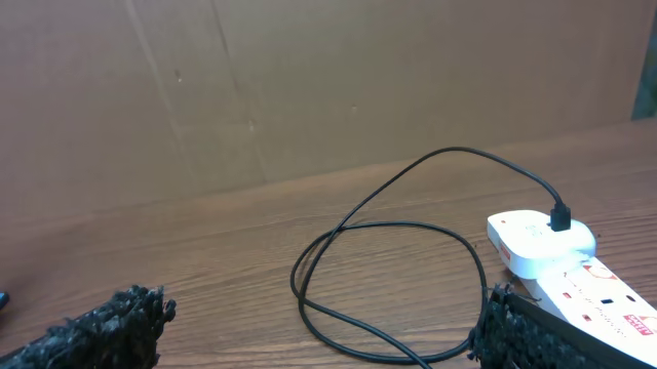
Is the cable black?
Yes, it is black.
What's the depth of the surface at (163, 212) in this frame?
641 mm.
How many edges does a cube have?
A cube has 12 edges.
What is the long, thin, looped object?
It is a cable.
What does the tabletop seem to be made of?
The tabletop seems to be made of wood.
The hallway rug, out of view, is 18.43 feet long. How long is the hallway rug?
The hallway rug is 18.43 feet long.
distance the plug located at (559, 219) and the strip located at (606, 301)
68 mm.
